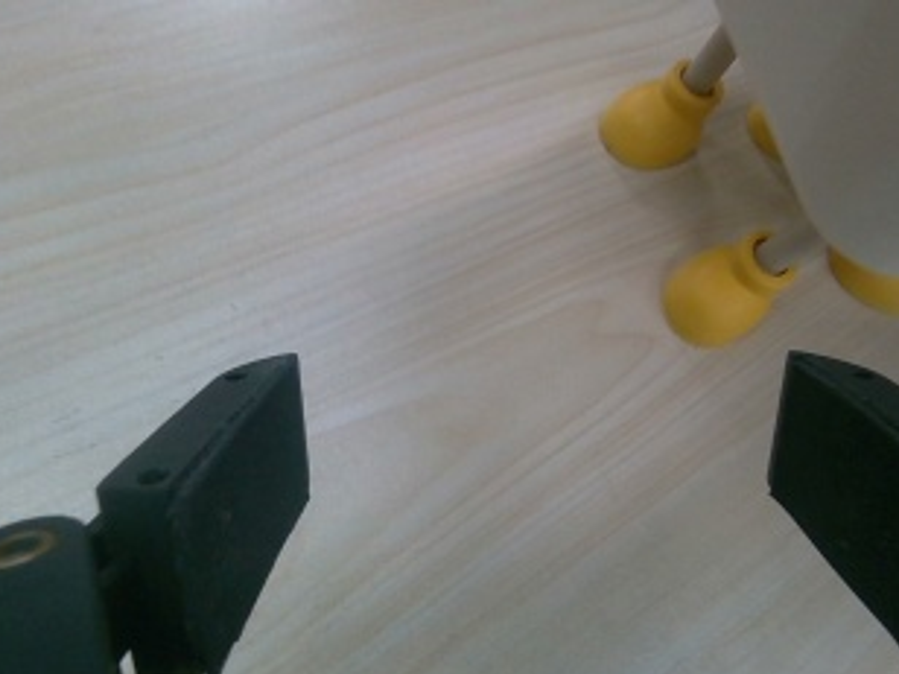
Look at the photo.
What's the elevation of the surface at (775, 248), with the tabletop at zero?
36 mm
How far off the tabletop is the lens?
195 mm
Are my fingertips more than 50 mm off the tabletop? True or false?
true
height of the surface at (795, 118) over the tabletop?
82 mm
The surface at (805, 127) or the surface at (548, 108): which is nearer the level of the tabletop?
the surface at (548, 108)
